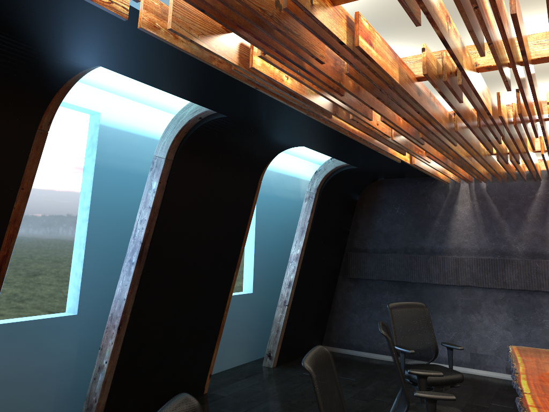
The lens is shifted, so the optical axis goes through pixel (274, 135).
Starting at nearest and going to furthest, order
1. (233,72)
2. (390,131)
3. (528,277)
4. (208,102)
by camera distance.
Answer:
1. (233,72)
2. (208,102)
3. (390,131)
4. (528,277)

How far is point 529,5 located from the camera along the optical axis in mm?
3340

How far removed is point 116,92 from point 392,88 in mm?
3611

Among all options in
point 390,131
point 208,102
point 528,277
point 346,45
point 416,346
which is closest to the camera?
point 346,45

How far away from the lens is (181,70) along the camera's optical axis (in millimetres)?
3334

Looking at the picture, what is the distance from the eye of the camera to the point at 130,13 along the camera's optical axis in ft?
8.28

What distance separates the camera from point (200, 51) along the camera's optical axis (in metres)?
2.80

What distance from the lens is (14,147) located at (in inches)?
135

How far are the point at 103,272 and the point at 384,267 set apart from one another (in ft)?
16.0

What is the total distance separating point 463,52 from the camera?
2.88m

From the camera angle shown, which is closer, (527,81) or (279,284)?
(527,81)

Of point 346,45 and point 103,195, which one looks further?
point 103,195

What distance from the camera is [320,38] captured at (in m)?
2.50

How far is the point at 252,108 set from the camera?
4218mm

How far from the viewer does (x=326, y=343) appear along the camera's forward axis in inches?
335

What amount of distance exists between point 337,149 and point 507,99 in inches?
81.0

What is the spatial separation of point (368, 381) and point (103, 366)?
3821mm

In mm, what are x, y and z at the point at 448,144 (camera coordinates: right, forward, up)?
(1842, 4978, -97)

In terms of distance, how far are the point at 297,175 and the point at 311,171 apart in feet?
2.10

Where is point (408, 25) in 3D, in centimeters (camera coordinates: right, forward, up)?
(105, 370, 87)

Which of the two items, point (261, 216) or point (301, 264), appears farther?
point (261, 216)

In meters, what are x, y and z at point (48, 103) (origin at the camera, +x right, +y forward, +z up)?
(-1.69, 3.52, 0.24)

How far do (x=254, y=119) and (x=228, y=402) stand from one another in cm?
348
